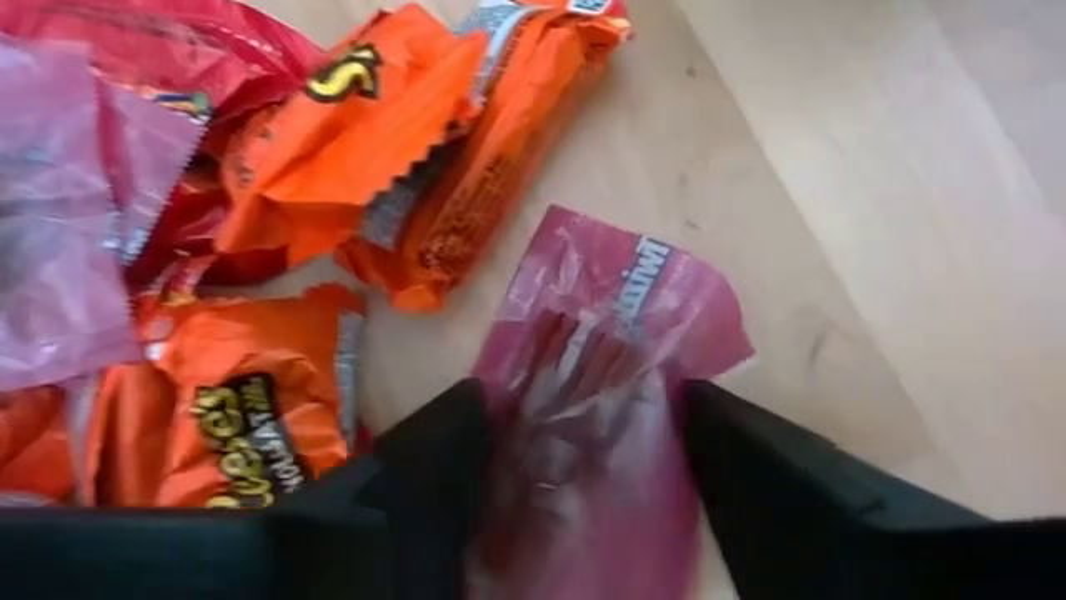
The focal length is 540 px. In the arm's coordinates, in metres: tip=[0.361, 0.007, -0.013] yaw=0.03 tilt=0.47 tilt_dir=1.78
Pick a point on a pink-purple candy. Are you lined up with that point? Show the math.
Pink-purple candy: pixel (593, 392)
Spot straight below the gripper: (588, 396)
Offset right in the picture ≈ 0.001 m
Offset up in the picture ≈ 0.001 m
Picture right, in the arm's axes = (cos(yaw), sin(yaw)) = (cos(0.03), sin(0.03)) = (1.000, 0.030)
Picture up, in the arm's axes = (-sin(yaw), cos(yaw)) = (-0.030, 1.000)
Move = offset right · picture right + offset up · picture up = 0.001 · (1.000, 0.030) + 0.001 · (-0.030, 1.000) = (0.001, 0.001) m
Goal = tip + move = (0.361, 0.007) + (0.001, 0.001) = (0.362, 0.008) m
Length of the move = √(0.001² + 0.001²) = 0.001 m
Lined up (within 0.02 m)? 0.001 < 0.02, so yes
